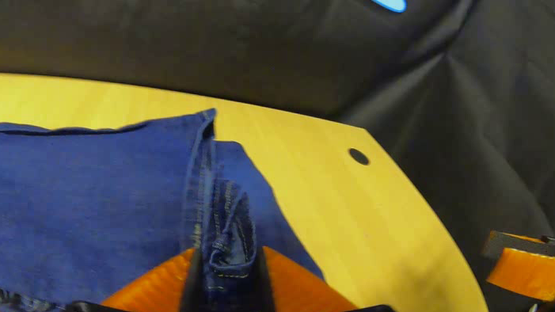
Which would the camera see as farther away: point column 340, row 6 or point column 127, row 181? Answer: point column 340, row 6
So how far is point column 40, row 203 from point column 340, row 6 in m? Answer: 0.497 m
Give me the direct distance from point column 104, row 229 to point column 37, row 184. Give it in m. Answer: 0.080 m
Point column 37, row 184 is how far from the camera in m? Answer: 0.135 m
Which of these two is further from the camera: point column 104, row 229, point column 258, row 32? Answer: point column 258, row 32
How long would a straight line from point column 258, row 32 to point column 127, row 181 be in m? Answer: 0.333 m
